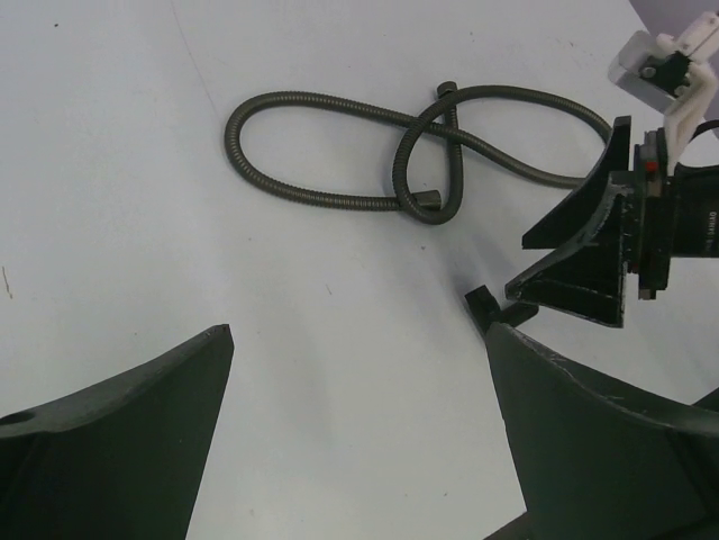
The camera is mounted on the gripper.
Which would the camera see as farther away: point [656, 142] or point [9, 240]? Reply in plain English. point [9, 240]
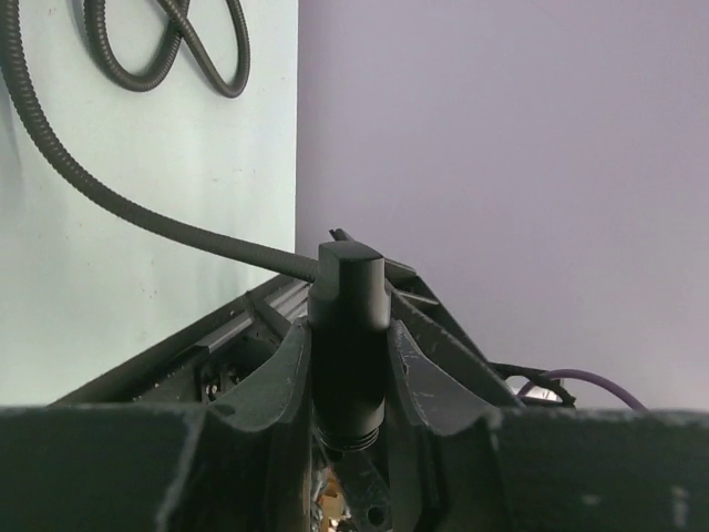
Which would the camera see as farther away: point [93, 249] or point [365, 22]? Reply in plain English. point [365, 22]
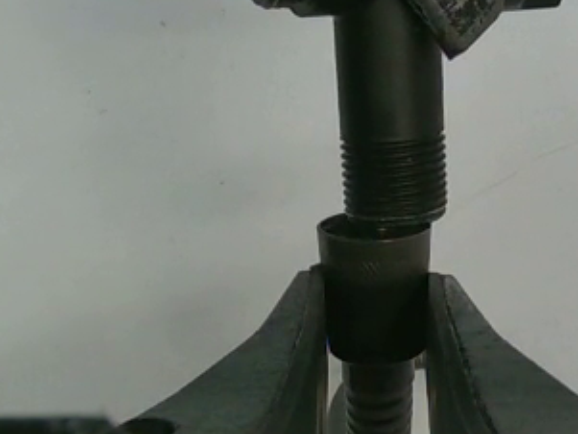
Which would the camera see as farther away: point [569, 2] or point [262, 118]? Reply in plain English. point [569, 2]
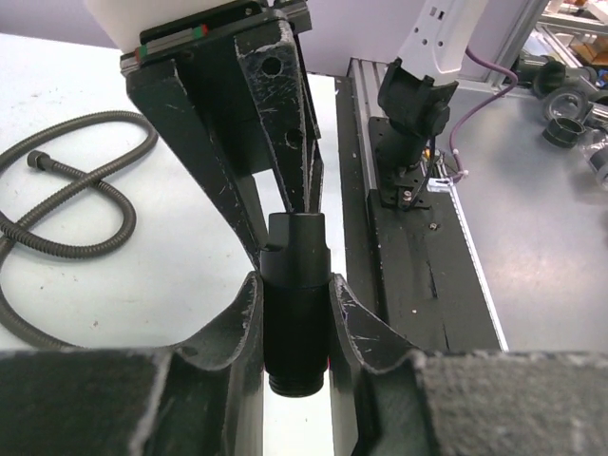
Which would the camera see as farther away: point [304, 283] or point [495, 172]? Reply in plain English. point [495, 172]
